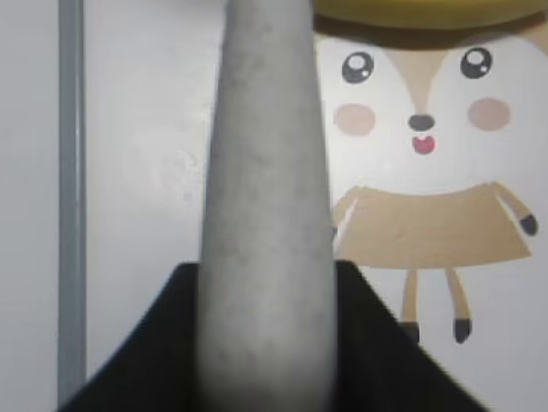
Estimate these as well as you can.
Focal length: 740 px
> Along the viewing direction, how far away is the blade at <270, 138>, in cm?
Approx. 9.9 cm
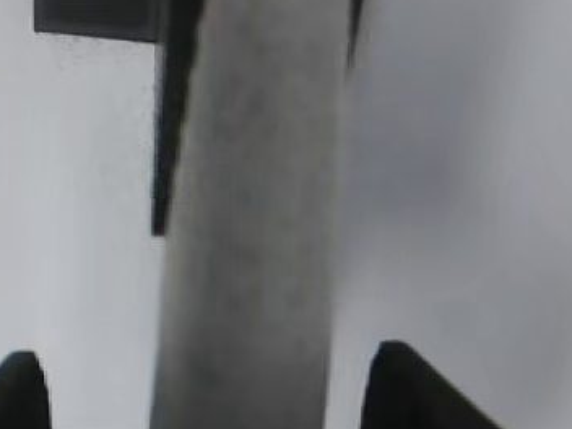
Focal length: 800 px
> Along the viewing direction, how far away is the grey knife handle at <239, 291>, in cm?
Approx. 7.2 cm
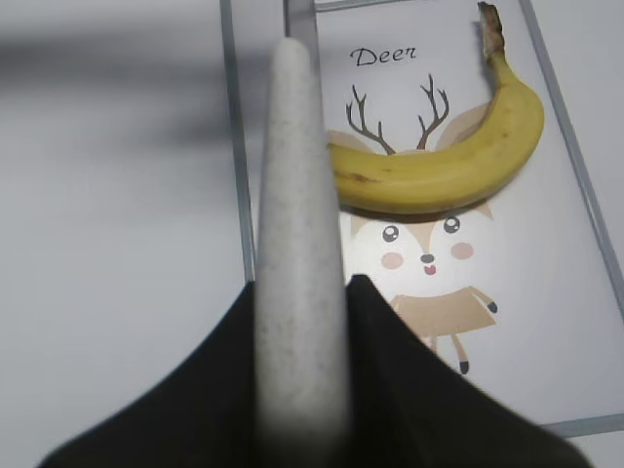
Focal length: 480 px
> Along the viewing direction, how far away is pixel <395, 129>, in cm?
Approx. 32.4 cm
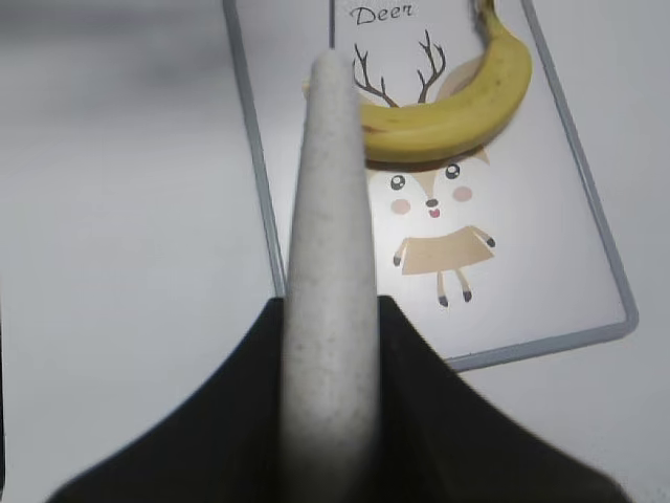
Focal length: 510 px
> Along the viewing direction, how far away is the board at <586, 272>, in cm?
Approx. 33.5 cm
